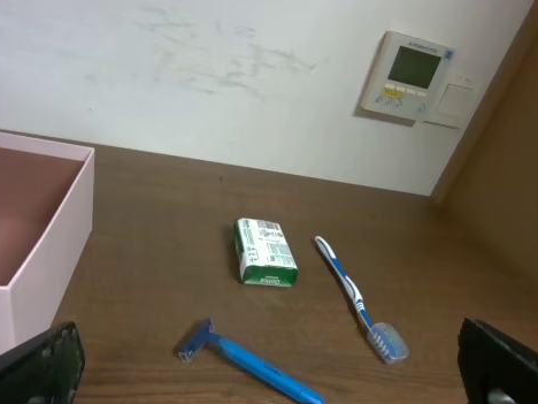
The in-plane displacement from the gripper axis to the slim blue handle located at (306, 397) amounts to 3.3 cm to the right and 17.2 cm down.
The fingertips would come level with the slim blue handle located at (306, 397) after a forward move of 12.0 cm.
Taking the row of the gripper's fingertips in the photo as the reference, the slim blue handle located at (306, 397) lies below it.
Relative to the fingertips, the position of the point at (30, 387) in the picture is lower.
